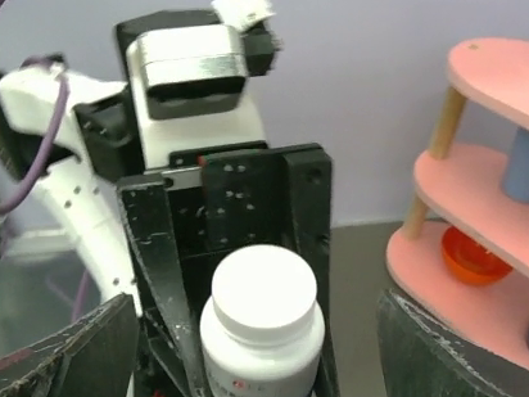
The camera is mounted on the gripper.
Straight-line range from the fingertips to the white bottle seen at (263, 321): 1.0 in.
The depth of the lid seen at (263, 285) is 7.3 in.
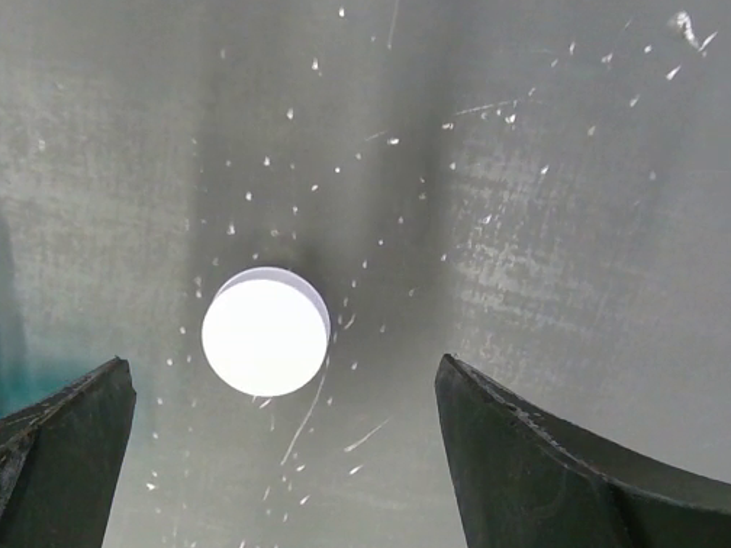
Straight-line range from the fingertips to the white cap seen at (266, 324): 1.1 in.
